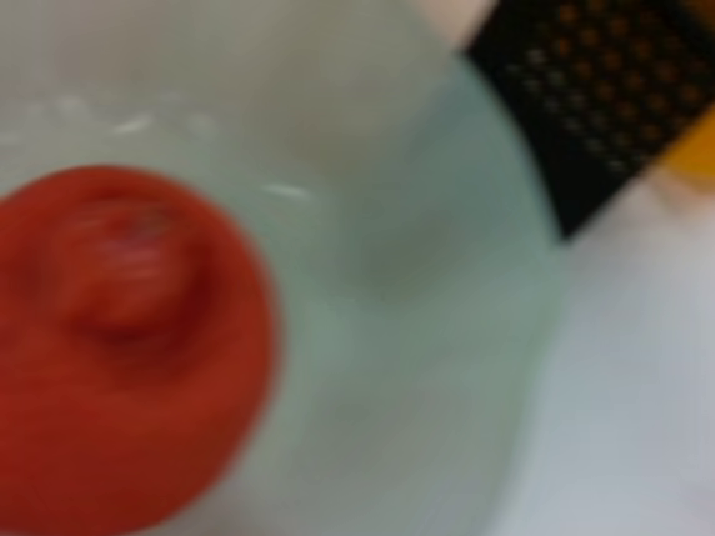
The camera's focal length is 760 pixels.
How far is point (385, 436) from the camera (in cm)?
21.3
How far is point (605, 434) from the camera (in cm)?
27.1
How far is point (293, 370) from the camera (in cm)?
23.6
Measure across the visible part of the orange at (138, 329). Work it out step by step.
Real span ~ 8.9 cm
Edge pixels: (138, 170), (138, 530)
Span in pixels = 530 - 170 = 360 px
